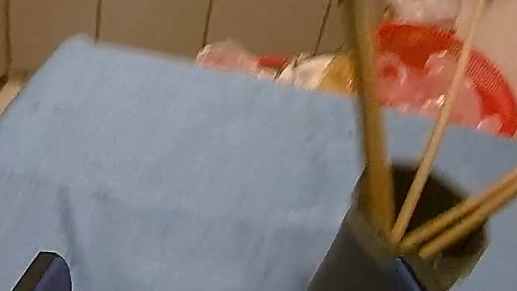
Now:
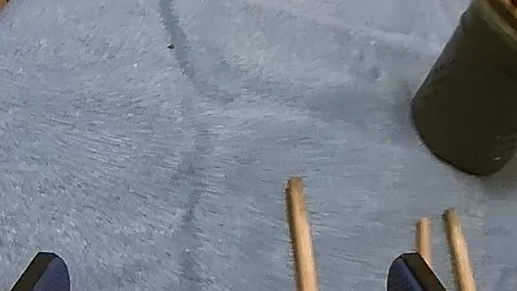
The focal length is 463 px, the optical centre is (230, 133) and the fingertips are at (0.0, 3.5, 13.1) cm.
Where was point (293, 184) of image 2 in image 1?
out of view
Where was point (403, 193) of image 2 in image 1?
out of view
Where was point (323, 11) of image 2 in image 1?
[223, 200]
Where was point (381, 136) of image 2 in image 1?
out of view
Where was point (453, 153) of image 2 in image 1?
out of view
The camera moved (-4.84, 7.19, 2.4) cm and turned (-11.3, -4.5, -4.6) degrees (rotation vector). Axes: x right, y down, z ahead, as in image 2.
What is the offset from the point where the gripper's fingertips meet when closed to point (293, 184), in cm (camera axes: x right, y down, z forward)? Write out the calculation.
Same point in image 1: out of view, so can't triangulate
Depth by eye ≈ 21.2 cm
Right of the camera = (x - centre x) × depth / focal length = (293 - 230) × 21.2 / 463 = 2.9 cm
Down from the camera = (y - centre y) × depth / focal length = (184 - 133) × 21.2 / 463 = 2.3 cm
From the fingertips = (right, down, depth) - fingertips = (2.9, 2.3, 21.2) - (0.0, 3.5, 13.1) = (2.9, -1.2, 8.1) cm
Would closing now pinch that exact spot? no
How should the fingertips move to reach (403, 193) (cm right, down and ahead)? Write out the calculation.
Same point in image 1: out of view, so can't triangulate
Depth by eye ≈ 22.9 cm
Right of the camera ≈ 9.1 cm
Down from the camera ≈ 3.1 cm
From the fingertips = (right, down, depth) - fingertips = (9.1, 3.1, 22.9) - (0.0, 3.5, 13.1) = (9.1, -0.4, 9.8) cm
Would closing now pinch that exact spot? no
